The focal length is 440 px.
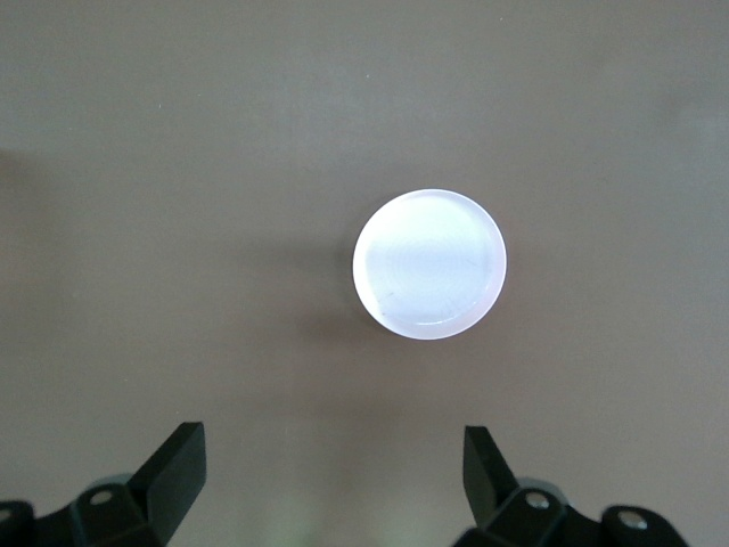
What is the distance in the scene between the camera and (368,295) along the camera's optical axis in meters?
0.545

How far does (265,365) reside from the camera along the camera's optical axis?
576 millimetres

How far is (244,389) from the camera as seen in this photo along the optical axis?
58.3cm

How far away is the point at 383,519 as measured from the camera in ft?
2.065

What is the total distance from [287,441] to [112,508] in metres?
0.531

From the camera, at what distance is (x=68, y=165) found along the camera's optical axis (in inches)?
20.33

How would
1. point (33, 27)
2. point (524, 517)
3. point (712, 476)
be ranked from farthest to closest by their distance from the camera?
1. point (712, 476)
2. point (33, 27)
3. point (524, 517)

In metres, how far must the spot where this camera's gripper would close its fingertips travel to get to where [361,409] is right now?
0.445

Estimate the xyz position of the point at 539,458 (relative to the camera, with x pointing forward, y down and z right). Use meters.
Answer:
(0.610, 0.256, 0.240)

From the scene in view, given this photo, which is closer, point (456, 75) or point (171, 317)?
point (456, 75)

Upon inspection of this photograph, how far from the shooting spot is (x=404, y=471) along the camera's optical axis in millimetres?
613

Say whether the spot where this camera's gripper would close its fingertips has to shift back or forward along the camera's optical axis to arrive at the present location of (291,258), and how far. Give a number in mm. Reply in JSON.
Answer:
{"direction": "forward", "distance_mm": 381}

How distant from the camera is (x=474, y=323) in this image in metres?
0.544

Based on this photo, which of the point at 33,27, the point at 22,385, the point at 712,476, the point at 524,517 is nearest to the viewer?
the point at 524,517

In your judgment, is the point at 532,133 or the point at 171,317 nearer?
the point at 532,133

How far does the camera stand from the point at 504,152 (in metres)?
0.519

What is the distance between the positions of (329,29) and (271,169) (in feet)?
0.552

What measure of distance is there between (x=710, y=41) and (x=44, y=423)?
950 mm

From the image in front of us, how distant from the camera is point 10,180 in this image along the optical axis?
1.703 feet

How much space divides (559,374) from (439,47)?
43.6 centimetres

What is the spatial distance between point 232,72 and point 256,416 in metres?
0.431

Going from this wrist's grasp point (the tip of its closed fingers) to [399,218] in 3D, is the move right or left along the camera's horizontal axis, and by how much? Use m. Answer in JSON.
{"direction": "right", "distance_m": 0.049}

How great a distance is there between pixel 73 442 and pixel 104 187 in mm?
353

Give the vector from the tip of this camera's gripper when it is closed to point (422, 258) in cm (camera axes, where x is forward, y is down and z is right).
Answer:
(38.0, -8.1, 7.8)

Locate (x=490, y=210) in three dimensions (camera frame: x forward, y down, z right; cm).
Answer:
(53.4, -7.9, 14.9)

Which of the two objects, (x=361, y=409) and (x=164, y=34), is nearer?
(x=164, y=34)

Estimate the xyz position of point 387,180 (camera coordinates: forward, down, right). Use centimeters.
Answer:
(52.5, -11.3, 2.4)
